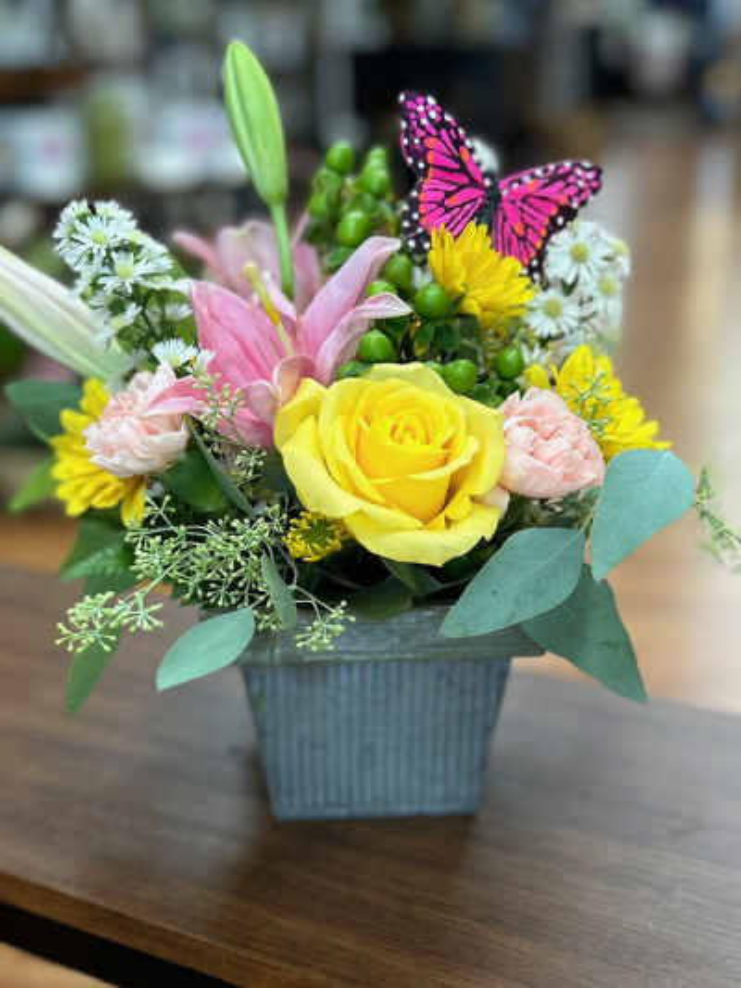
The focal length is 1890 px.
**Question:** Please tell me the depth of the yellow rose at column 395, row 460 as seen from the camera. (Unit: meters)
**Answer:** 0.797 meters

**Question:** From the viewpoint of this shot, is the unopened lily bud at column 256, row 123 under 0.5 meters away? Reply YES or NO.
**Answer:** NO

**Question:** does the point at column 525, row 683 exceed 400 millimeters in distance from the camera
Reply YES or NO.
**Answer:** YES

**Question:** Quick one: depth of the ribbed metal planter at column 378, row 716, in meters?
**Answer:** 0.933 meters

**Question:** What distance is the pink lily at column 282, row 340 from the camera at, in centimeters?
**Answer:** 85.4 centimeters

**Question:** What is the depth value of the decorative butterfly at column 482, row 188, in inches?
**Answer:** 34.1 inches

